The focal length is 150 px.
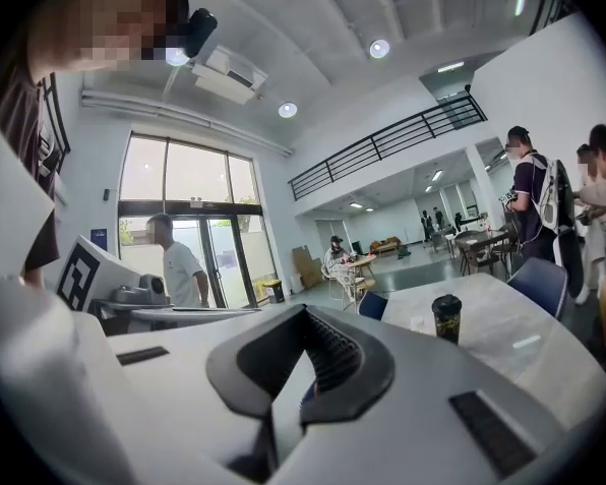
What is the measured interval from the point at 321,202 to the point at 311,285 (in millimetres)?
2483

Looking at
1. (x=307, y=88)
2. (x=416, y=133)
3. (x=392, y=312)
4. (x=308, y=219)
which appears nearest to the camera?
(x=392, y=312)

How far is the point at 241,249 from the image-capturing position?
360.2 cm

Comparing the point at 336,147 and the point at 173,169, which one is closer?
the point at 173,169

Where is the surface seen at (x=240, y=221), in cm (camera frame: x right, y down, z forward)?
(-159.9, -53.2, 376.1)

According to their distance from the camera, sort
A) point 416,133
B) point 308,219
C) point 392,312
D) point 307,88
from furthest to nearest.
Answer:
1. point 308,219
2. point 307,88
3. point 416,133
4. point 392,312

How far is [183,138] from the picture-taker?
8.864ft

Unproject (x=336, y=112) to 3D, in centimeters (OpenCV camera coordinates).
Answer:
(94.9, -382.0, 358.3)

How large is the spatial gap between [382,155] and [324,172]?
1.703 metres

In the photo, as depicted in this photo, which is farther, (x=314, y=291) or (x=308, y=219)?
(x=308, y=219)

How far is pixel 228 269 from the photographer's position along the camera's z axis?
3311mm

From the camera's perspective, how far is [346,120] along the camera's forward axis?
347.7 cm

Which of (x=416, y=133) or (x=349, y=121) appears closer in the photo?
(x=416, y=133)

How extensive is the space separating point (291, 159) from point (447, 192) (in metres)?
5.778

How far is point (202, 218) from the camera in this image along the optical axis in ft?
10.072

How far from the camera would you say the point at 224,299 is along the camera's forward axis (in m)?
3.077

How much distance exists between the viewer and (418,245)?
16.245ft

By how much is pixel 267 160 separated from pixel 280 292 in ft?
12.918

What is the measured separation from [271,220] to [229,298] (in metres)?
2.214

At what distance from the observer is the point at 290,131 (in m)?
4.415

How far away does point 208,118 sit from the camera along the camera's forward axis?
8.691ft

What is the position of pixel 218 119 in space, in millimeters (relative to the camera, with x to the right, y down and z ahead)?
(-2154, -3013, 2888)

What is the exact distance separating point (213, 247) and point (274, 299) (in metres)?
1.866
